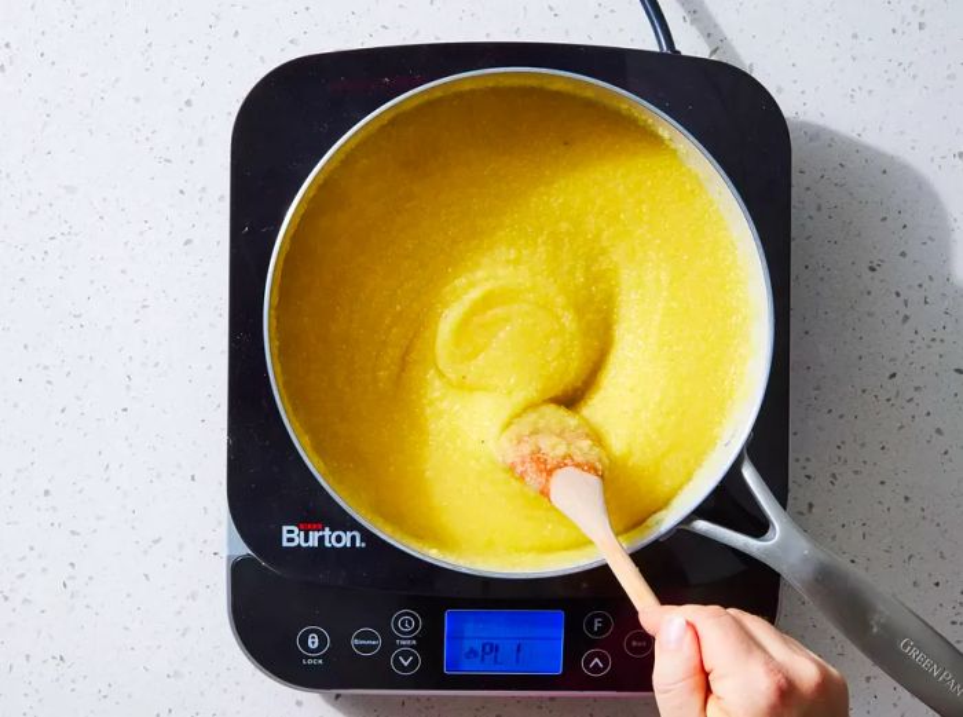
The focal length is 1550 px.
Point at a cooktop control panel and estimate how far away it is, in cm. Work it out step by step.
Location: (436, 640)
Opposite edges: (234, 624), (651, 657)
Apparent span = √((651 - 234)² + (657 - 624)²) = 418 px
Physical span ≈ 22.7 cm
Distance from the camera = focal length · physical span / apparent span = 1550 · 22.7 / 418 = 84.2 cm
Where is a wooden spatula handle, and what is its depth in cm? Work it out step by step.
Location: (599, 529)
Opposite edges: (560, 469), (650, 606)
Apparent span = √((650 - 560)² + (606 - 469)²) = 164 px
Physical span ≈ 8.1 cm
Distance from the camera = focal length · physical span / apparent span = 1550 · 8.1 / 164 = 76.6 cm
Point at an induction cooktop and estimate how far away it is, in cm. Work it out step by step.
Location: (354, 571)
Opposite edges: (409, 687), (546, 48)
Apparent span = √((546 - 409)² + (687 - 48)²) = 654 px
Physical span ≈ 35.0 cm
Distance from the camera = focal length · physical span / apparent span = 1550 · 35.0 / 654 = 83.0 cm
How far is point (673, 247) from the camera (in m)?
0.82
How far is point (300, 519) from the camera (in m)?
0.83
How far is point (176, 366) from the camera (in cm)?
88.6
